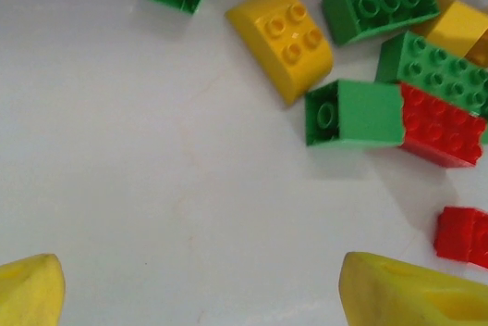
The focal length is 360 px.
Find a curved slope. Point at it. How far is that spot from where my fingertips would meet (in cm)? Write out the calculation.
Where the fingertips would meet: at (201, 272), depth ~ 9.4 cm
Curved slope: at (280, 40), depth ~ 19.0 cm
Forward = object depth - fingertip depth = 19.0 - 9.4 = 9.6 cm
Right of the fingertips ~ 4.3 cm
Down from the fingertips ~ -8.5 cm
Straight-line distance = sqrt(forward**2 + right**2 + down**2) = sqrt(9.6**2 + 4.3**2 + (-8.5)**2) = 13.5 cm
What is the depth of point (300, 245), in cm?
19.8
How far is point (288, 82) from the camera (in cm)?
19.4
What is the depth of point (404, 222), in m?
0.22
